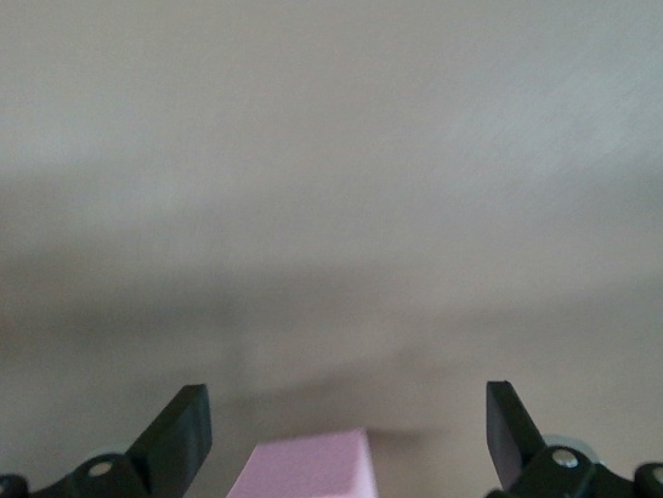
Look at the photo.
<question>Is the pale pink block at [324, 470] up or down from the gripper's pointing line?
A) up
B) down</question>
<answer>B) down</answer>
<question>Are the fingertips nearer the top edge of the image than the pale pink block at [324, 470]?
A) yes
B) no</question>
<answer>A) yes</answer>
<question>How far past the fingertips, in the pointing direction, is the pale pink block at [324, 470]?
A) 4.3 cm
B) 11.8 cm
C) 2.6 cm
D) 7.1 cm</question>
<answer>A) 4.3 cm</answer>
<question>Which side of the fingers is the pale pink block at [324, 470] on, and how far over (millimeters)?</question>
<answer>left by 14 mm</answer>
